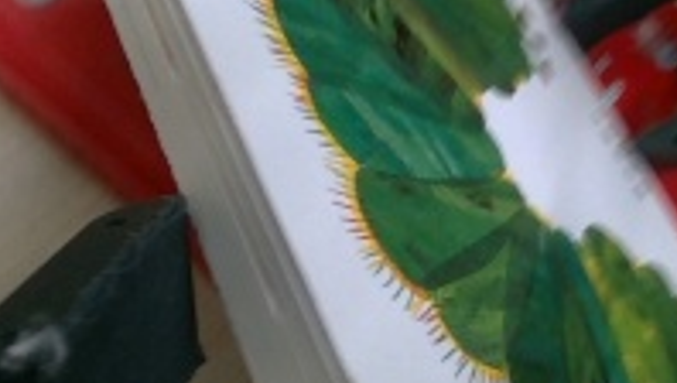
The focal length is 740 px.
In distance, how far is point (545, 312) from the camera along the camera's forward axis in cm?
11.9

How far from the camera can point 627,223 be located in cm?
15.8

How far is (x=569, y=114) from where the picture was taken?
16.6cm

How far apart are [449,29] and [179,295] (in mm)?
85

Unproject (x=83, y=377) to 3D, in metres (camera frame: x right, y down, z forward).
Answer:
(-0.022, 0.016, 0.066)

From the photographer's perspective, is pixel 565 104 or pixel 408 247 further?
pixel 565 104

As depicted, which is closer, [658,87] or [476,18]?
[476,18]

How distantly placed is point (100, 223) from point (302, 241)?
0.079 ft

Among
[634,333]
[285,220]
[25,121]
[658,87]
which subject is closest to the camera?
[285,220]

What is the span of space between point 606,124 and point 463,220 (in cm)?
8.1

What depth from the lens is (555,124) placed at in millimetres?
158

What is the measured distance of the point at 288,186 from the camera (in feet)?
0.323

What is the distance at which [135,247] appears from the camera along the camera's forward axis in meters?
0.078

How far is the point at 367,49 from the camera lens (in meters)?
0.125

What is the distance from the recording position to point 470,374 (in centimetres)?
10.1

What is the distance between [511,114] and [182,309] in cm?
8.3

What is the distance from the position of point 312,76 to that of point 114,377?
5.6cm

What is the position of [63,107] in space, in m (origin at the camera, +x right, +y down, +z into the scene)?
(-0.054, -0.017, 0.153)

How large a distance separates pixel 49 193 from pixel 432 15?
3.35 inches

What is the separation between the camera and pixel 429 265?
107mm

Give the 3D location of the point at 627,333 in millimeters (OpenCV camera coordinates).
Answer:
(54, 26, 133)

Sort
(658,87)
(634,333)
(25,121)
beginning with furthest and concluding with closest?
(658,87), (25,121), (634,333)
